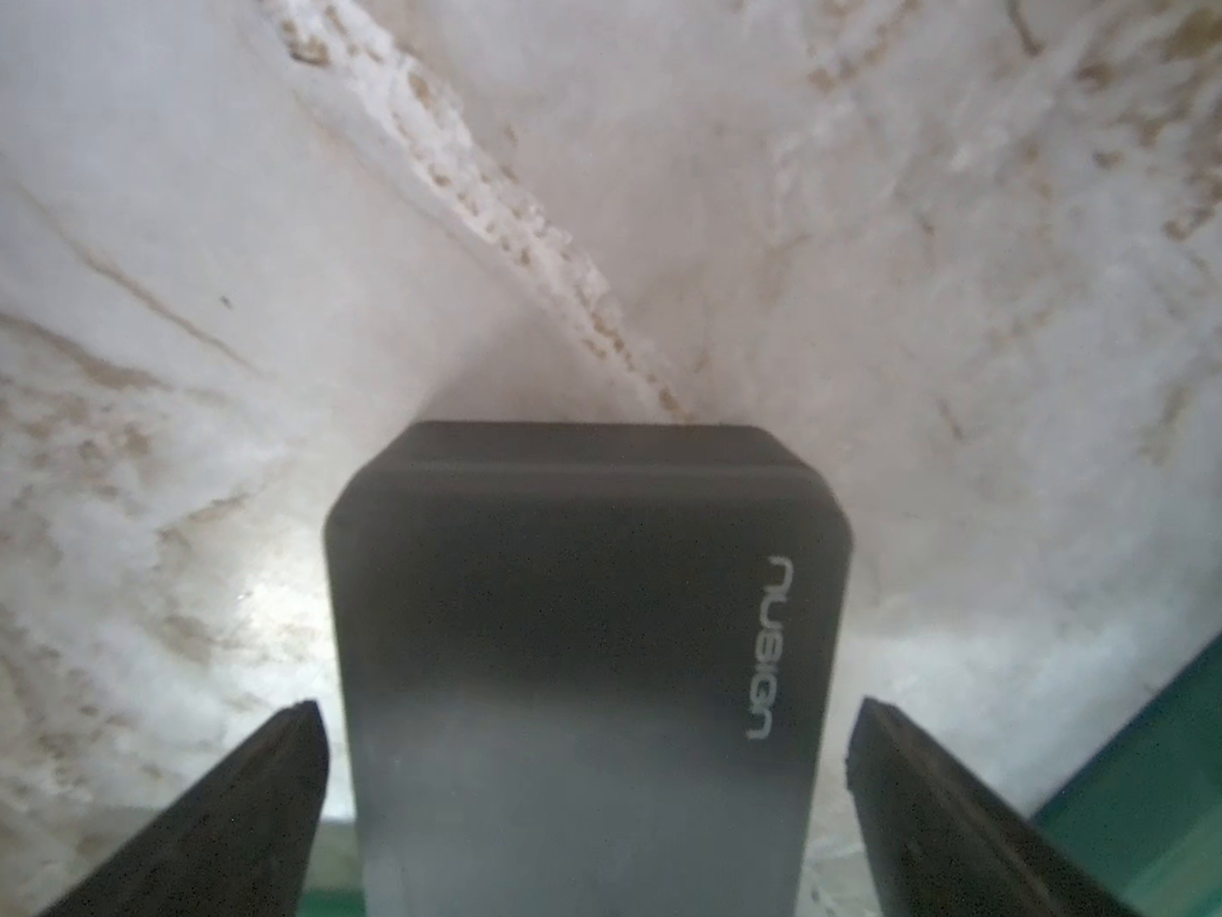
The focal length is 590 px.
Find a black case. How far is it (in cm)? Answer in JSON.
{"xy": [577, 633], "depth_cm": 8.1}
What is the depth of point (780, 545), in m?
0.08
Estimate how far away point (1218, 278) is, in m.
0.09
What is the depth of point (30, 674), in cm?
10.8
